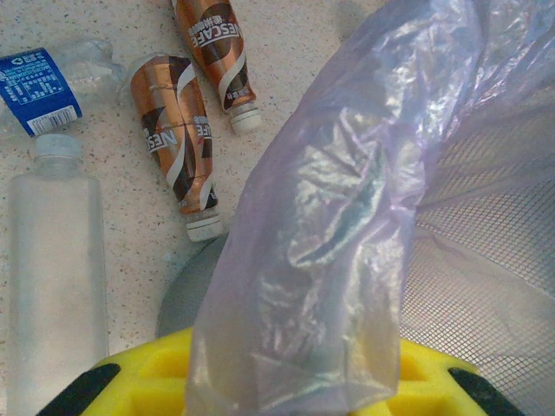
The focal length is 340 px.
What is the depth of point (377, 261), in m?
0.061
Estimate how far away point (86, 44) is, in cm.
26.5
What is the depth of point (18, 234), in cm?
26.2
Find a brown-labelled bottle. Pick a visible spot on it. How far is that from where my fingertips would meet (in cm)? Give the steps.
Where the fingertips would meet: at (282, 331), depth ≈ 9.3 cm
Brown-labelled bottle: at (209, 26), depth ≈ 31.9 cm
Forward = object depth - fingertip depth = 31.9 - 9.3 = 22.6 cm
Right of the fingertips ≈ -6.6 cm
Down from the fingertips ≈ -20.7 cm
Total distance = sqrt(forward^2 + right^2 + down^2) = sqrt(22.6^2 + (-6.6)^2 + (-20.7)^2) = 31.3 cm
